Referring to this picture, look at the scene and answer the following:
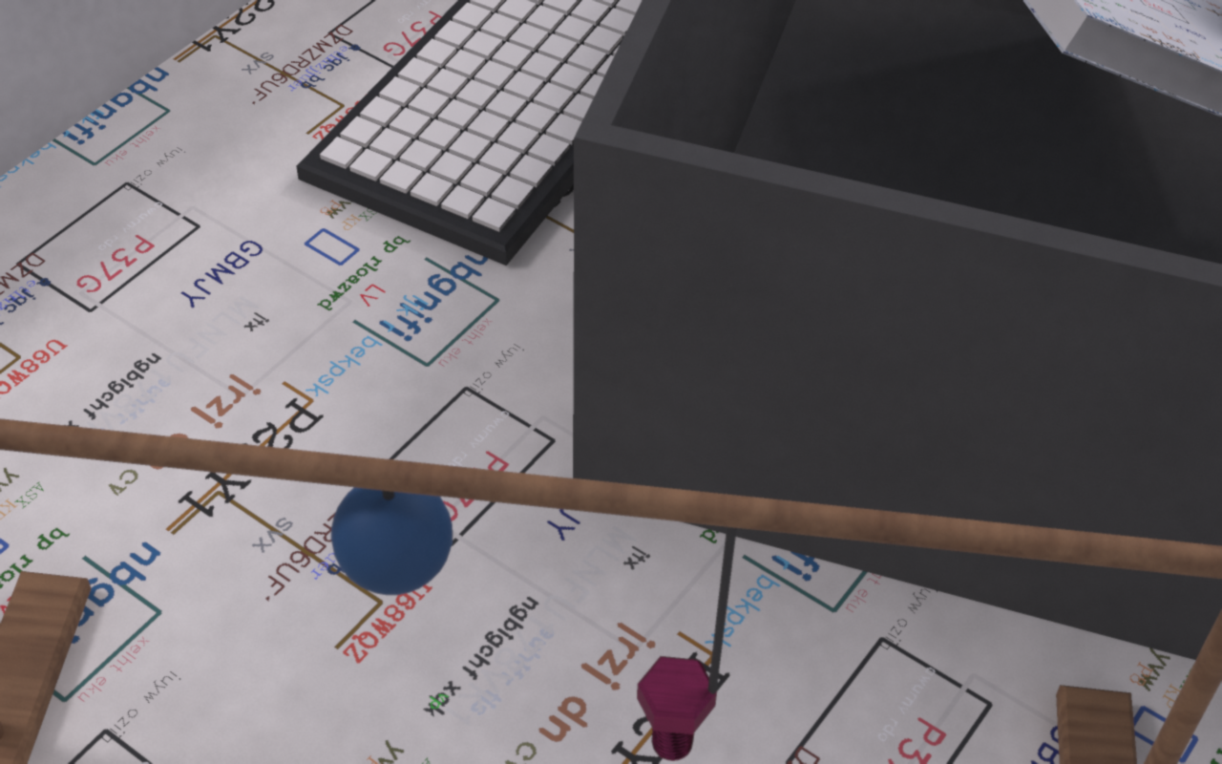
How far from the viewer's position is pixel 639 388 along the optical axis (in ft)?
2.490

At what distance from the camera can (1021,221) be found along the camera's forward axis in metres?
0.638

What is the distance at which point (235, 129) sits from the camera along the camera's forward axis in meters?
0.989

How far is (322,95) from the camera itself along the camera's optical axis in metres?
1.008

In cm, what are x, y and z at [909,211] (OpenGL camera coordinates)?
(10.7, 6.1, -64.1)

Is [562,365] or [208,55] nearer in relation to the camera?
[562,365]

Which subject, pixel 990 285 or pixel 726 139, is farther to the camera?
pixel 726 139

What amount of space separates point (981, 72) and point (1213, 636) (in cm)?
52.0

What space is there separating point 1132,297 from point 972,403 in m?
0.088

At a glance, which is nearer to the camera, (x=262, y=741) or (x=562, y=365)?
(x=262, y=741)

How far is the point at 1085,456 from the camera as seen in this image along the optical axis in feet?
2.311

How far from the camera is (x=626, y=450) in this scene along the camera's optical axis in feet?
2.604

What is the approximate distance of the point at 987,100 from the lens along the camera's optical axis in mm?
1010

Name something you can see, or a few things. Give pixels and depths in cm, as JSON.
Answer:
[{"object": "ball", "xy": [390, 540], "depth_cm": 56.8}]

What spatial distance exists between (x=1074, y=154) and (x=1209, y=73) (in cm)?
16.7

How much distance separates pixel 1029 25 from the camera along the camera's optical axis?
41.52 inches

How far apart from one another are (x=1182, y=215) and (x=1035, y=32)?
6.34 inches

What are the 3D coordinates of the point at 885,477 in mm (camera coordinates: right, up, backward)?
(115, -40, -752)
